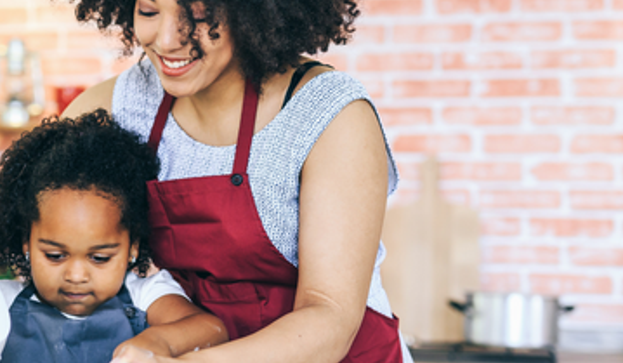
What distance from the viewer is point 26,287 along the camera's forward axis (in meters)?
1.29

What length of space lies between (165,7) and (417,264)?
1.72 meters

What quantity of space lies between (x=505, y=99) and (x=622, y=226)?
0.53 m

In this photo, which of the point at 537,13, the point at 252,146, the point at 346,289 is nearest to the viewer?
the point at 346,289

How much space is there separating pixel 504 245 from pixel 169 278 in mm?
1572

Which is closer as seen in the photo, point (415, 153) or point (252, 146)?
point (252, 146)

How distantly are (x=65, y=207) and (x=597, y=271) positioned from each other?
1.89 metres

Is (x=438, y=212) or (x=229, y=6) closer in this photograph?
(x=229, y=6)

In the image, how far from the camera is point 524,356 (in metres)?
2.27

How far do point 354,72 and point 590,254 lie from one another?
943 millimetres

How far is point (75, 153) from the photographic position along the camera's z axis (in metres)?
1.24

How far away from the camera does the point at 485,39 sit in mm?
2625

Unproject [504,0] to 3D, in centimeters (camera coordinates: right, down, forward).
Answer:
(61, -58, 262)

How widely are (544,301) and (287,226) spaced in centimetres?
137

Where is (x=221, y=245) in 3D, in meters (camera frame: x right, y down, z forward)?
(-0.14, 0.10, 1.20)

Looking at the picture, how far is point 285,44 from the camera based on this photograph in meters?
1.19

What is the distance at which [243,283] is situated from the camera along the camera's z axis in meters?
1.22

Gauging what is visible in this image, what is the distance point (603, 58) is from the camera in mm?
2587

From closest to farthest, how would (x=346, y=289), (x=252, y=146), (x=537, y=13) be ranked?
(x=346, y=289), (x=252, y=146), (x=537, y=13)

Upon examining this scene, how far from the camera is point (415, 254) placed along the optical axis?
2.62 meters

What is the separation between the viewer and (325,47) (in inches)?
49.8

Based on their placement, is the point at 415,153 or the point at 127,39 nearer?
the point at 127,39

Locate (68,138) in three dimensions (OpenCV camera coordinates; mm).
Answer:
(-391, -70, 1264)
